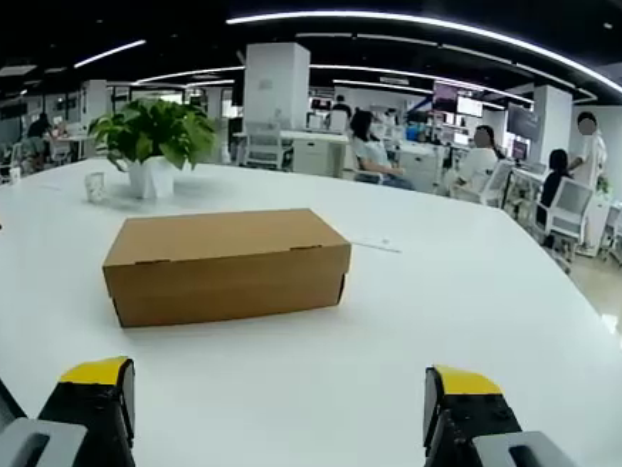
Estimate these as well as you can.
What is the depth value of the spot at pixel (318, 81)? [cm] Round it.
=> 560 centimeters.
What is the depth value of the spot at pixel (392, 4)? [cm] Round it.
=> 302 centimeters.
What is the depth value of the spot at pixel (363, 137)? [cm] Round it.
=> 235 centimeters.
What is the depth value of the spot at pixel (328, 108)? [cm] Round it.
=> 563 centimeters.
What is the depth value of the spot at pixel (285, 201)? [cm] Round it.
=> 86 centimeters.
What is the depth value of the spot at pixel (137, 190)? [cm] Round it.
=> 79 centimeters.
